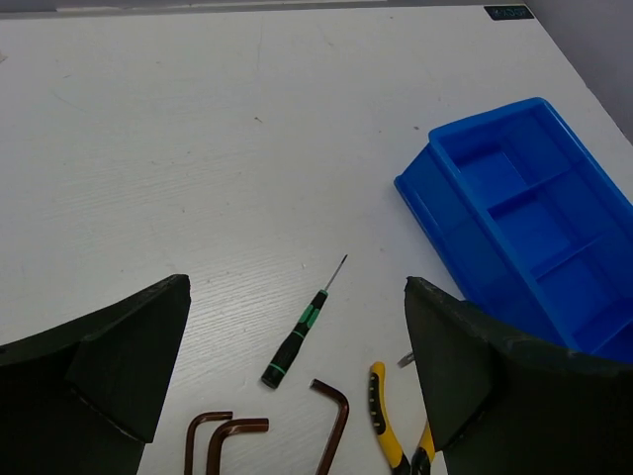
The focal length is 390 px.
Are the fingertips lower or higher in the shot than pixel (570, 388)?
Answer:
Higher
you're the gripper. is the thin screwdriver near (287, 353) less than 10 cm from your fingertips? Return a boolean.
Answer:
False
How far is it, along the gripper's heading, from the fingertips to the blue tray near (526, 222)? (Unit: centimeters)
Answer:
24.3 cm
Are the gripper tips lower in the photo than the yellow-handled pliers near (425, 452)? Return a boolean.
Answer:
False
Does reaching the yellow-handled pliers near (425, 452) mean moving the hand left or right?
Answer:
Right
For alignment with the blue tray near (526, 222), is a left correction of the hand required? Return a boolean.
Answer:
False
